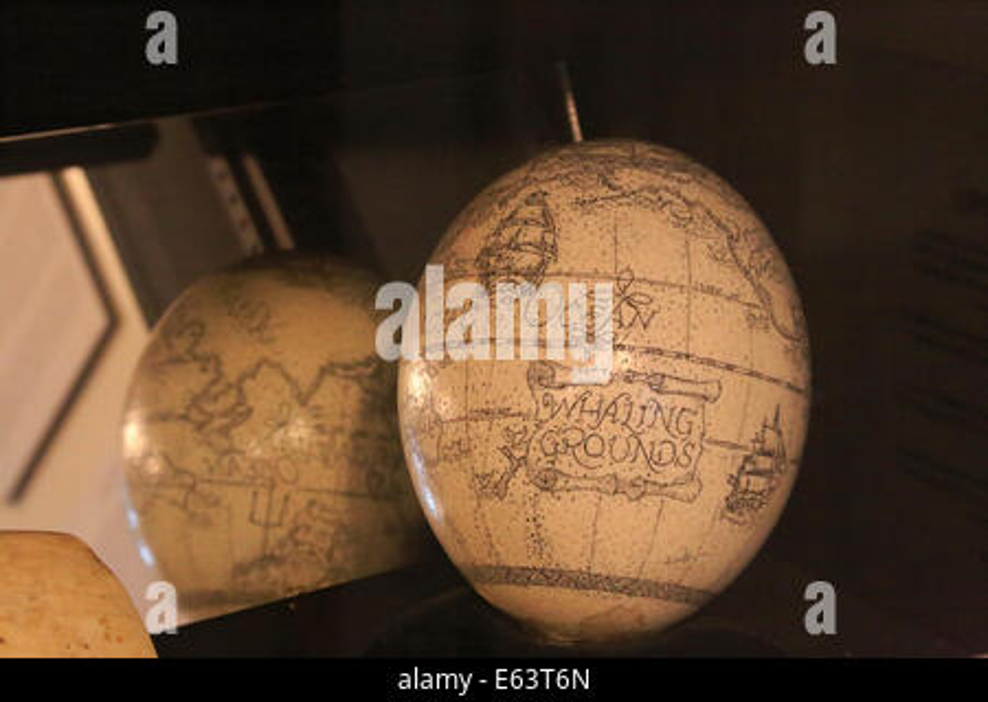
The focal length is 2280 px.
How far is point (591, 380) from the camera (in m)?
0.669
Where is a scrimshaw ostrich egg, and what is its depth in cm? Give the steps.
Position in the image: (626, 435)
Endpoints: (574, 637), (653, 145)
Size in pixels = √((653 − 574)² + (637 − 145)²) = 498 px
True size ≈ 15.0 cm
Depth = focal length × true size / size in pixels = 2280 × 15.0 / 498 = 68.7 cm
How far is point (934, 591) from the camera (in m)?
0.763
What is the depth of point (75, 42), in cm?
68.0
